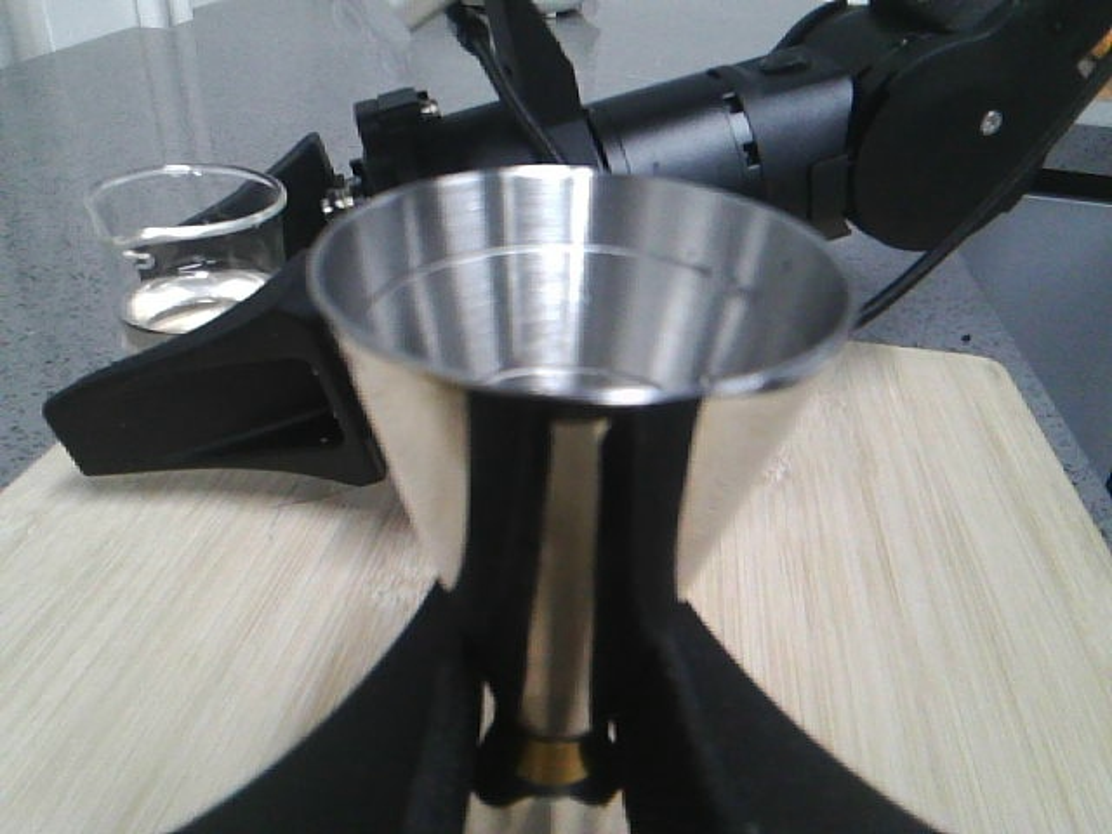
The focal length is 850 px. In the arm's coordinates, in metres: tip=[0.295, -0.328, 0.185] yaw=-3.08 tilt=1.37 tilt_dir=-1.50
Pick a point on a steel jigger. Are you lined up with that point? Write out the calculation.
Steel jigger: at (581, 348)
Going straight down, the gripper lands at: (553, 625)
Offset right in the image ≈ 0.002 m
Offset up in the image ≈ 0.005 m
Image right, in the arm's axes = (cos(yaw), sin(yaw)) = (cos(-3.08), sin(-3.08)) = (-0.998, -0.062)
Image up, in the arm's axes = (-sin(yaw), cos(yaw)) = (0.062, -0.998)
Move = offset right · image right + offset up · image up = 0.002 · (-0.998, -0.062) + 0.005 · (0.062, -0.998) = (-0.002, -0.005) m
New position = tip + move = (0.295, -0.328) + (-0.002, -0.005) = (0.293, -0.333) m
Distance to move = √((-0.002)² + (-0.005)²) = 0.005 m
Lined up (within 0.02 m)? 0.005 < 0.02, so yes
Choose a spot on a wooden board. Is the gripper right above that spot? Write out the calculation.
Wooden board: at (909, 581)
Going straight down, the gripper lands at: (553, 625)
Offset right in the image ≈ 0.089 m
Offset up in the image ≈ 0.072 m
Image right, in the arm's axes = (cos(yaw), sin(yaw)) = (cos(-3.08), sin(-3.08)) = (-0.998, -0.062)
Image up, in the arm's axes = (-sin(yaw), cos(yaw)) = (0.062, -0.998)
Move = offset right · image right + offset up · image up = 0.089 · (-0.998, -0.062) + 0.072 · (0.062, -0.998) = (-0.084, -0.077) m
New position = tip + move = (0.295, -0.328) + (-0.084, -0.077) = (0.211, -0.405) m
Distance to move = √((-0.084)² + (-0.077)²) = 0.114 m
Lined up (within 0.02 m)? 0.114 ≥ 0.02, so no
